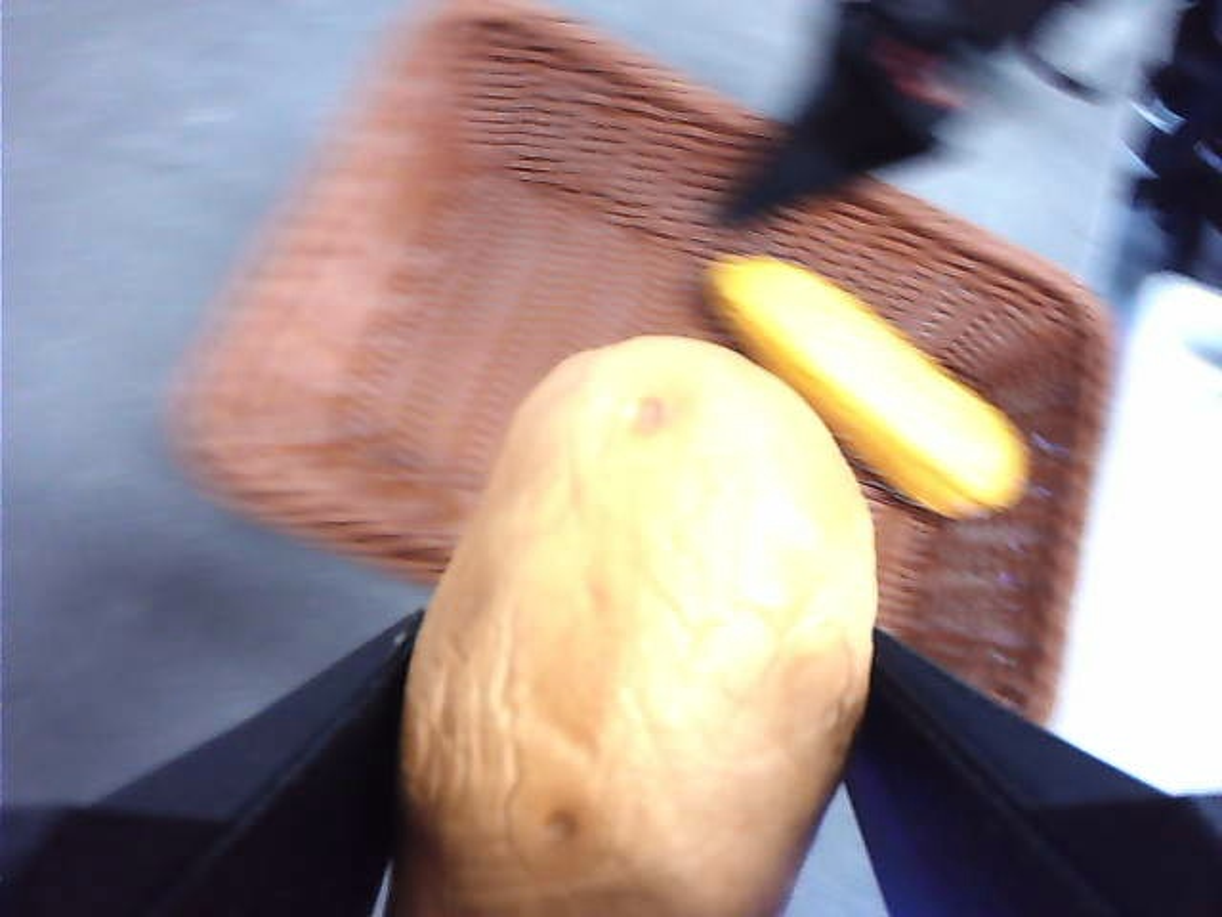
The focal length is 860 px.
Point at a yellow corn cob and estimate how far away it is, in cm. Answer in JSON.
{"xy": [948, 449], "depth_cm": 35.3}
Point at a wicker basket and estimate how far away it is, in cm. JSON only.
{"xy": [506, 211], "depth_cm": 41.4}
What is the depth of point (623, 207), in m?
0.406
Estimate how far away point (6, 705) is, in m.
0.352
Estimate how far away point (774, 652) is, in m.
0.105
